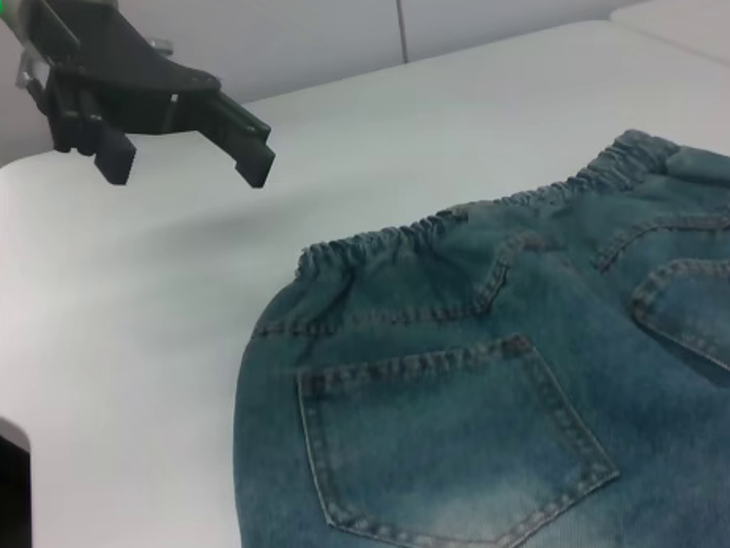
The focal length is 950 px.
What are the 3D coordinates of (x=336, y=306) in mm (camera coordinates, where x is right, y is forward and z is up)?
(-16, 523, -18)

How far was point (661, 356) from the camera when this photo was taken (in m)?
0.44

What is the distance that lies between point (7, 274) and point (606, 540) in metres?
0.44

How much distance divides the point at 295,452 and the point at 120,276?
0.767ft

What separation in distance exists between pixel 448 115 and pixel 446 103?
0.089 feet

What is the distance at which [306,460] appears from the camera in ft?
1.38

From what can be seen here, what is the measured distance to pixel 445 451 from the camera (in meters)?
0.41

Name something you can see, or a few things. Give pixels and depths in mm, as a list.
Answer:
- table [183, 218]: 670 mm

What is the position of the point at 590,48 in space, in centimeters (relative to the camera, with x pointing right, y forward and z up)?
(19.8, 85.1, 19.9)

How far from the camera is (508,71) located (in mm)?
834

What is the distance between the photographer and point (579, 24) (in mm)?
918

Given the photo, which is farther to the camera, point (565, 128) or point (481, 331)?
point (565, 128)

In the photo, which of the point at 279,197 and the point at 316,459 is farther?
the point at 279,197

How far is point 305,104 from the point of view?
84.8 centimetres

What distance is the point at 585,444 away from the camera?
40.3cm

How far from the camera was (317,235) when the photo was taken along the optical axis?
2.008 feet

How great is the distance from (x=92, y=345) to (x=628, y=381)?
0.29 metres

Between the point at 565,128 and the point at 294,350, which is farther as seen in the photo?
the point at 565,128
